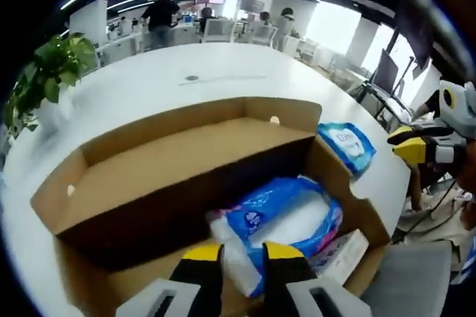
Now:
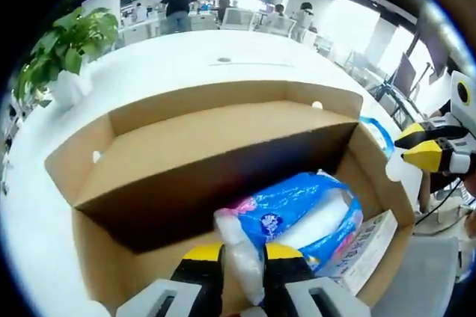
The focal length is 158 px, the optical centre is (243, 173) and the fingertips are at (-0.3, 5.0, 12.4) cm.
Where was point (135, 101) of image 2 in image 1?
[105, 132]
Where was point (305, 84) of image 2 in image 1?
[263, 98]
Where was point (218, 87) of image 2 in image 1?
[176, 113]
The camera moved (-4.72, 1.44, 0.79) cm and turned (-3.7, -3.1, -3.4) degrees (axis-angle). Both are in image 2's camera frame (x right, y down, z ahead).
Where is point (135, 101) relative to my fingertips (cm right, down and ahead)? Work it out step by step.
Same point in image 1: (105, 132)
Lens distortion: too large to triangulate
Depth by eye: about 16.0 cm
Right of the camera: about -14.7 cm
Down from the camera: about -9.8 cm
Offset = (right, down, depth) - fingertips = (-14.7, -9.8, 16.0) - (-0.3, 5.0, 12.4) = (-14.4, -14.8, 3.6) cm
If I closed now, would that point be between the fingertips? no
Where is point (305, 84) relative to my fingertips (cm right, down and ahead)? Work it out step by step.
Same point in image 1: (263, 98)
Lens distortion: too large to triangulate
Depth by eye: about 21.6 cm
Right of the camera: about 10.2 cm
Down from the camera: about -14.8 cm
Offset = (right, down, depth) - fingertips = (10.2, -14.8, 21.6) - (-0.3, 5.0, 12.4) = (10.5, -19.8, 9.2) cm
If I closed now, would that point be between the fingertips? no
